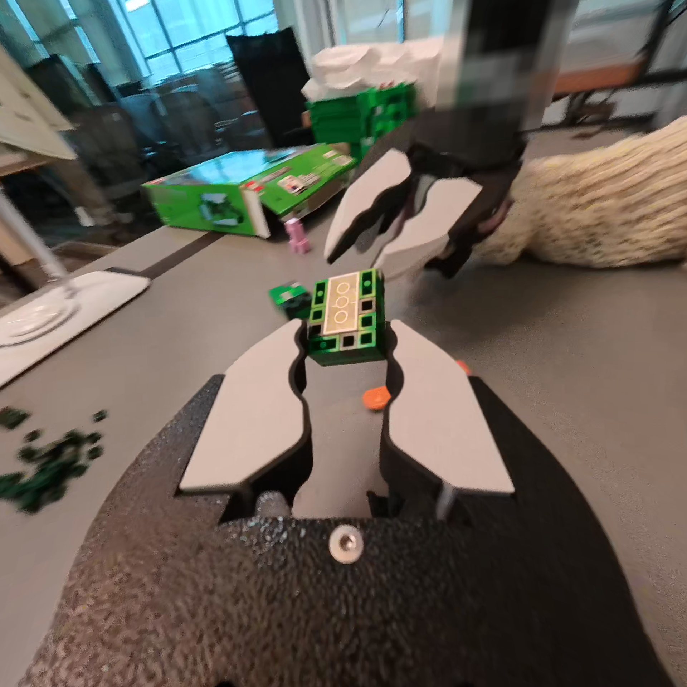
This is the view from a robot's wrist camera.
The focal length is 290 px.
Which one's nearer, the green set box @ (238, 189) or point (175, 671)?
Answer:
Point (175, 671), by the look of it.
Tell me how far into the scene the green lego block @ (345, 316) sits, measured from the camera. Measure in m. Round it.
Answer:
I'd say 0.13 m.
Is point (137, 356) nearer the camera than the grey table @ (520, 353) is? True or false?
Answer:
false
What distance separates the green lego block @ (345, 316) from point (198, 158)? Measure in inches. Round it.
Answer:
Somewhere around 149 in.
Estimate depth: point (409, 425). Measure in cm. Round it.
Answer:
I'd say 8 cm.
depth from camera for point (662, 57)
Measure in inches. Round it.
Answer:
About 93 in from the camera.
